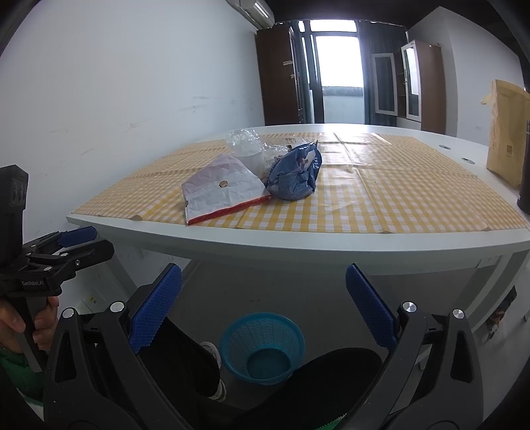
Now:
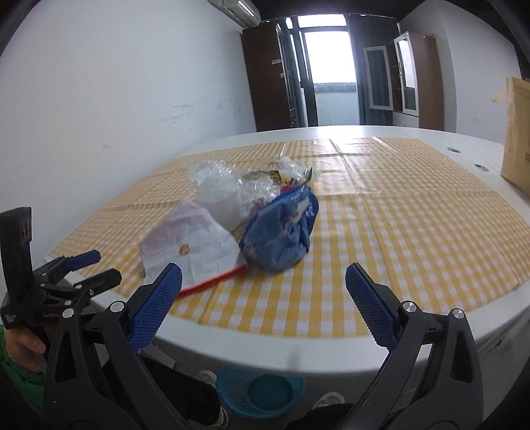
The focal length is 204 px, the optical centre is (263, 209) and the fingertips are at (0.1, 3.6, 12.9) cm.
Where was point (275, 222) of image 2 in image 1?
[293, 160]
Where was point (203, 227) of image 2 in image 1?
[238, 170]
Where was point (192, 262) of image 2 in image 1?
[230, 192]
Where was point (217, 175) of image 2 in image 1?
[248, 139]
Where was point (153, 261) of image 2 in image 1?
[195, 194]
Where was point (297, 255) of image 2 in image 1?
[306, 190]
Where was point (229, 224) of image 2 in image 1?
[256, 173]
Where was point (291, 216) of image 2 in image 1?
[303, 159]
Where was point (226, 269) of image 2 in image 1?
[255, 197]
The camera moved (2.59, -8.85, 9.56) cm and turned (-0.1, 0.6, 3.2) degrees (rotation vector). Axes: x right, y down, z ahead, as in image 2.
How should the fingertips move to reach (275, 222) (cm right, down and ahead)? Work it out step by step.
Match in image 1: (293, 160)
Lens distortion: small
With the camera's turn undone = (293, 160) rotated by (0.1, -0.6, -3.2) degrees = (288, 158)
Shift in y = 158 − 222 = -64 px
Pixels from centre = 158 − 209 = -51 px
Depth = (focal length × move down − pixels from centre × move ahead) / shift = (204 × (-8.85) − (-51) × 9.56) / (-64) = (-1805.4 − (-487.56)) / (-64) = -1317.84 / (-64) = 20.6 cm
Right of the camera = (x − centre x) × depth / focal length = (275 − 263) × 20.6 / 204 = 1.2 cm
Down from the camera = (y − centre y) × depth / focal length = (222 − 209) × 20.6 / 204 = 1.3 cm
Offset = (right, down, depth) − fingertips = (1.2, 1.3, 20.6) − (0.1, 3.6, 12.9) = (1.1, -2.3, 7.7) cm
Between the fingers? no
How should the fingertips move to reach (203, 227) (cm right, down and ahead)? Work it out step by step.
Match in image 1: (238, 170)
Lens distortion: small
With the camera's turn undone = (238, 170) rotated by (0.1, -0.6, -3.2) degrees = (234, 171)
Shift in y = 171 − 227 = -56 px
Pixels from centre = 171 − 209 = -38 px
Depth = (focal length × move down − pixels from centre × move ahead) / shift = (204 × (-8.85) − (-38) × 9.56) / (-56) = (-1805.4 − (-363.28)) / (-56) = -1442.12 / (-56) = 25.8 cm
Right of the camera ≈ -7.8 cm
Down from the camera ≈ 2.3 cm
Offset = (right, down, depth) − fingertips = (-7.8, 2.3, 25.8) − (0.1, 3.6, 12.9) = (-7.9, -1.3, 12.9) cm
Between the fingers? no
